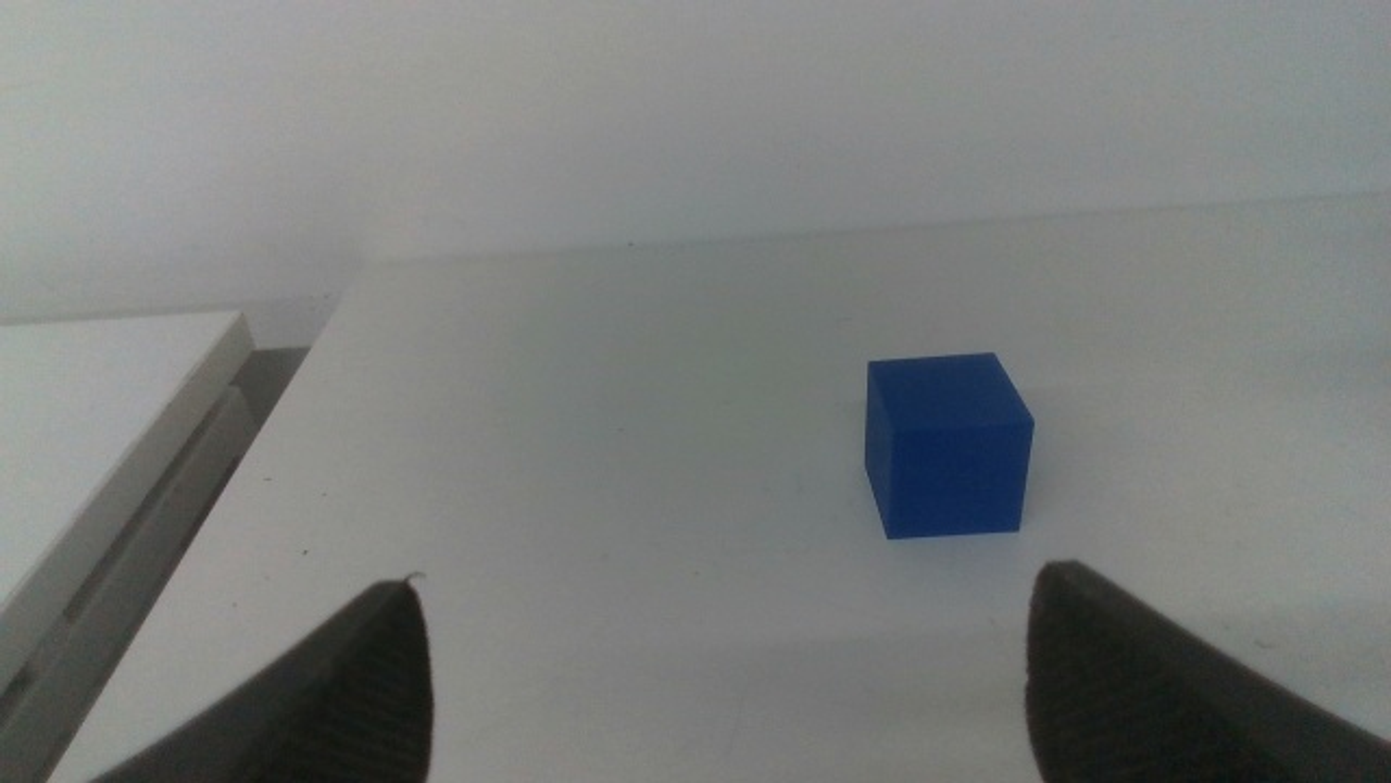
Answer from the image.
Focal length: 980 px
What does the blue cube at (948, 423) measure across?
61mm

Please report the distance between the lens and the blue cube at (948, 423).
349mm

